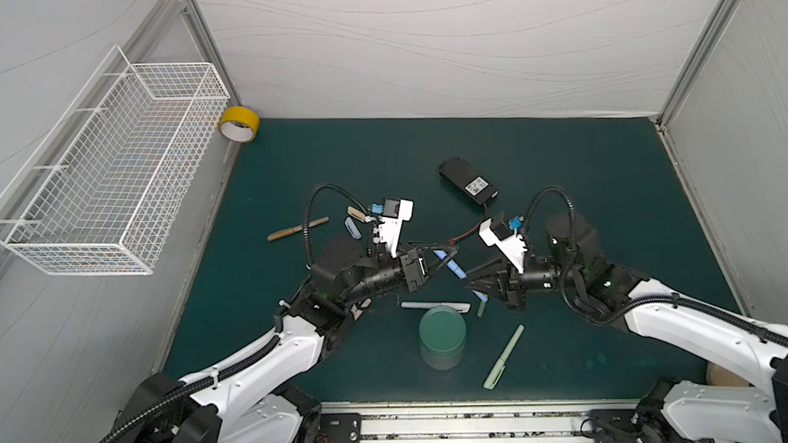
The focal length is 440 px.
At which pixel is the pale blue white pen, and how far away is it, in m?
(463, 307), 0.891 m
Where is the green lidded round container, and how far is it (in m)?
(442, 330), 0.765 m
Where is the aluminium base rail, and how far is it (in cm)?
(546, 431), 77.1 cm
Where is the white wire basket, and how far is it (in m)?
(102, 188), 0.696 m
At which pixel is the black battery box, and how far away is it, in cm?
(457, 172), 110.4 cm
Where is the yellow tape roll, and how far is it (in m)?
(236, 126), 1.229 m
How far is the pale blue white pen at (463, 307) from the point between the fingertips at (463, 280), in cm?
16.8
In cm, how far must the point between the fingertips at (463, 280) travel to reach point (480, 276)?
4.2
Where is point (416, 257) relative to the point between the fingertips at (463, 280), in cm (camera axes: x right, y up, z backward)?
-7.5, 5.1, 5.8
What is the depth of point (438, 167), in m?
1.123
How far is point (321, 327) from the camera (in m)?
0.607
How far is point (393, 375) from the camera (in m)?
0.823
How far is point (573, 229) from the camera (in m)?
0.639
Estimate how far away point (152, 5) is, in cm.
89.1
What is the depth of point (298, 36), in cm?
105.7
